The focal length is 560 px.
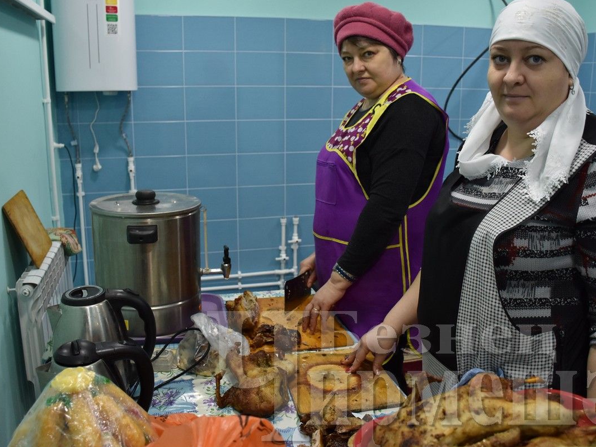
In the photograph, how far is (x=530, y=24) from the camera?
0.98m

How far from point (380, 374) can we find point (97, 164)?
2142 mm

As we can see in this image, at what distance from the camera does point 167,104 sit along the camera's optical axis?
291 centimetres

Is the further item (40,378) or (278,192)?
(278,192)

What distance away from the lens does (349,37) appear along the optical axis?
1739mm

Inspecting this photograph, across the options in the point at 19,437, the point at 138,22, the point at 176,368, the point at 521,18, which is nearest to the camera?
the point at 19,437

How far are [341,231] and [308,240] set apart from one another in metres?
1.51

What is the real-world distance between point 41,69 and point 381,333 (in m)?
1.72

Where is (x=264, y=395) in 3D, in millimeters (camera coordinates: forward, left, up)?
(1101, 66, -340)

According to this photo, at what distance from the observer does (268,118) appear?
3047mm

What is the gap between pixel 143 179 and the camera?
2975 mm

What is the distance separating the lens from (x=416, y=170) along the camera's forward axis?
1.59 metres

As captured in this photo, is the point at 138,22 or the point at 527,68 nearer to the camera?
the point at 527,68

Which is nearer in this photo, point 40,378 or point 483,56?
point 40,378

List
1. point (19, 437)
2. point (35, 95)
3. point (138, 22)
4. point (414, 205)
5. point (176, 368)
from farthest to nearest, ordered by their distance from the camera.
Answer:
point (138, 22) → point (35, 95) → point (414, 205) → point (176, 368) → point (19, 437)

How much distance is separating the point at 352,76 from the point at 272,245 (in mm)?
1618

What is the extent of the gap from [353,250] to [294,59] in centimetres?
170

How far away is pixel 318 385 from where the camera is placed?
1.18 metres

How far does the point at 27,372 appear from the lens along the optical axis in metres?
1.29

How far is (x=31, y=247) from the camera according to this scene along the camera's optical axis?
141 centimetres

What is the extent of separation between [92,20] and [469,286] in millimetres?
2196

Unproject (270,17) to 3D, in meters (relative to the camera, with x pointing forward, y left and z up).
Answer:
(2.93, 0.14, 1.09)

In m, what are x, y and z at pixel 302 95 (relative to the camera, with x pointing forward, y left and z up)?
(3.06, -0.03, 0.70)
